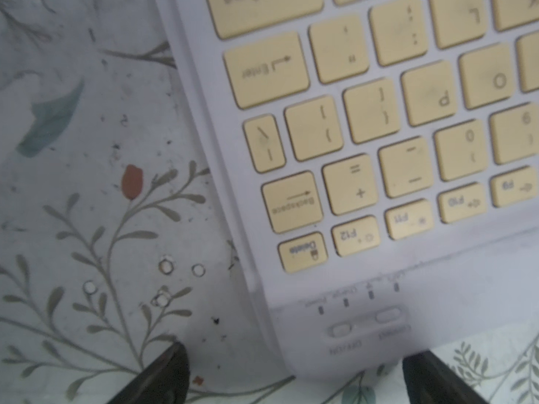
I'd like to know the width of the pale-yellow-keyed keypad at (461,147).
16 mm
The yellow keypad at (311,116) — how wide is it in reality?
15 mm
How far is the yellow keypad at (311,116) away from the pale-yellow-keyed keypad at (461,147)?
a: 48 mm
b: 99 mm
c: 23 mm
a
